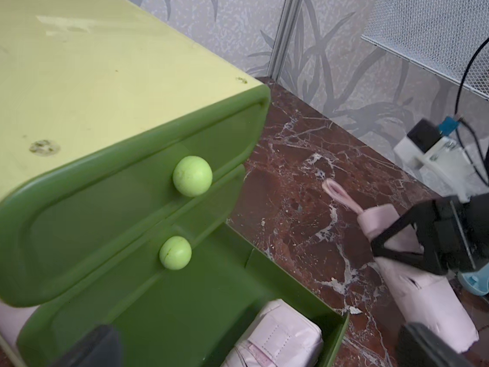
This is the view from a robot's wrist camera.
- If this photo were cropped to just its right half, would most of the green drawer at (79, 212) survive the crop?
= no
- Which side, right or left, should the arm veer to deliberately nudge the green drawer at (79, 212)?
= left
